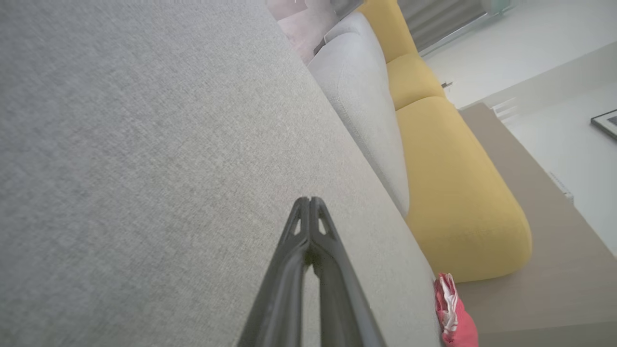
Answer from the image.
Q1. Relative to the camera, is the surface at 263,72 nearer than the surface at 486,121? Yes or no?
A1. Yes.

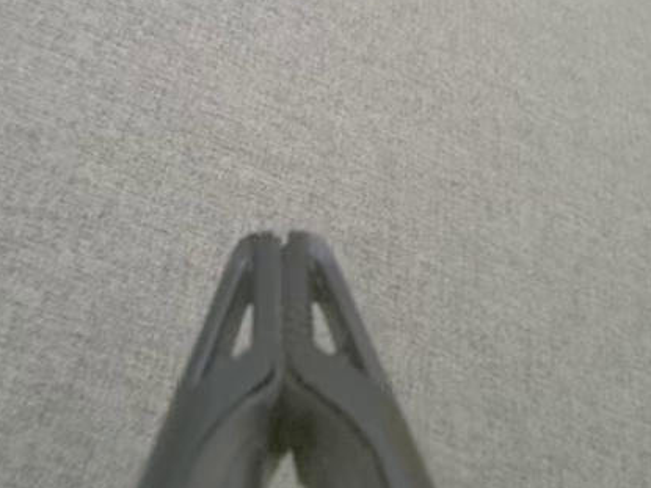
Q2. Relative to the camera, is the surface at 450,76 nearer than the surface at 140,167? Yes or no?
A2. No.

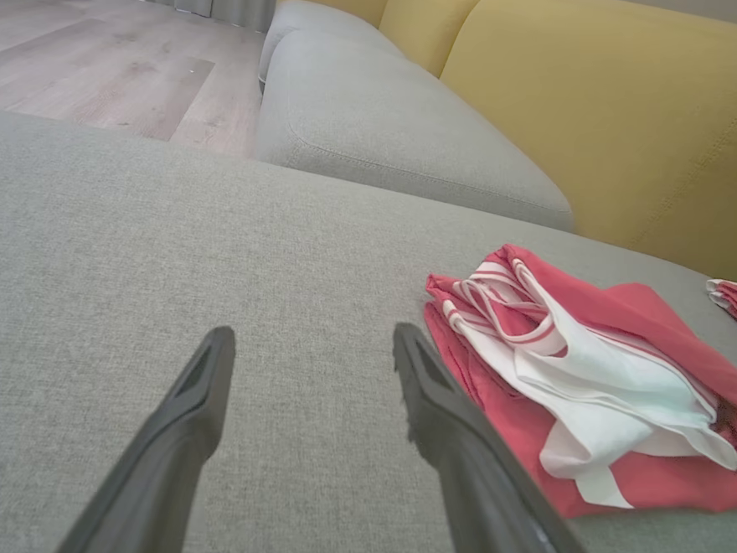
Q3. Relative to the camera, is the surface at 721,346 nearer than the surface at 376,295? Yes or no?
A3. No.

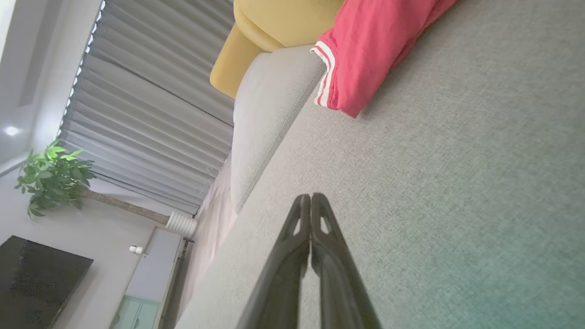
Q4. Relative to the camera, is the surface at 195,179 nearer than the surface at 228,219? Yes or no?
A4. No.

